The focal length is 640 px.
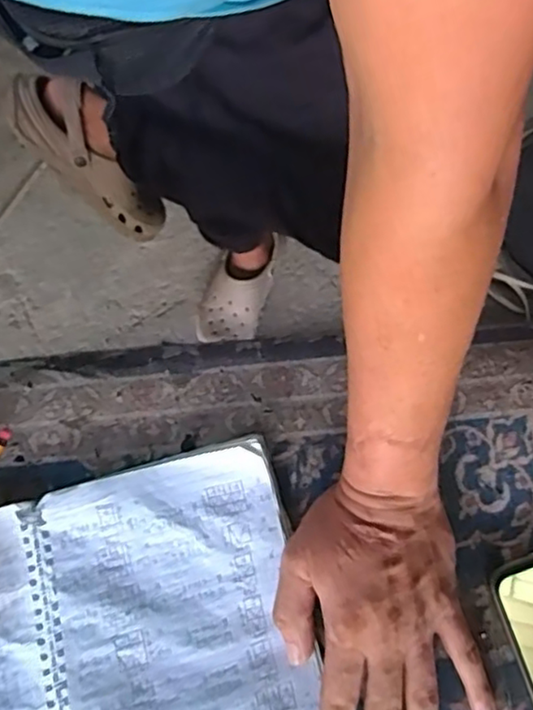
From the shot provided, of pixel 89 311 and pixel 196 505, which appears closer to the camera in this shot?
pixel 196 505

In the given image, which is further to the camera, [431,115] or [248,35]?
[248,35]

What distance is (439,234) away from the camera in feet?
0.737

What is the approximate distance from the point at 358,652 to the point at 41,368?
0.914 ft

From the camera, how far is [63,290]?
1315 mm

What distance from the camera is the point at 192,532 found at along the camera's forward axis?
42.8 cm

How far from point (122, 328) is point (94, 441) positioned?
0.848 metres

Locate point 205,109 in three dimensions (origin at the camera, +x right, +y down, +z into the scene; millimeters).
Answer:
(-58, -237, 607)

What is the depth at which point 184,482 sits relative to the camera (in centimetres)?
43.3

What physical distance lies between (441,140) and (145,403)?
309 mm

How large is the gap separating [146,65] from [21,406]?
0.292 m

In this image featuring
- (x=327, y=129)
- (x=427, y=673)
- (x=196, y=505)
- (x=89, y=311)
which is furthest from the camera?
(x=89, y=311)

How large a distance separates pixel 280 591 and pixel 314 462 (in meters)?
0.082

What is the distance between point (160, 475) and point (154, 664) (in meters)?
0.107

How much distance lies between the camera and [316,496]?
43.6cm

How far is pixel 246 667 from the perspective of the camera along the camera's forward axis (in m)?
0.409

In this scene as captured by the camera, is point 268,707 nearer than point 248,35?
Yes

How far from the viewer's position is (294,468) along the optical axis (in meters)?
0.439

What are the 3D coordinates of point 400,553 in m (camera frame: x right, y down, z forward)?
(0.080, 0.115, 0.385)

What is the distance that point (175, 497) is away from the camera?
43.2 centimetres

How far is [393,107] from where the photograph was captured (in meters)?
0.198

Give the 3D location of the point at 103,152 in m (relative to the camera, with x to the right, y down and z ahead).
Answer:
(-0.209, -0.266, 0.838)

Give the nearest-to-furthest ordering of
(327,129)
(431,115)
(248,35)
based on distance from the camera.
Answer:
(431,115) < (248,35) < (327,129)
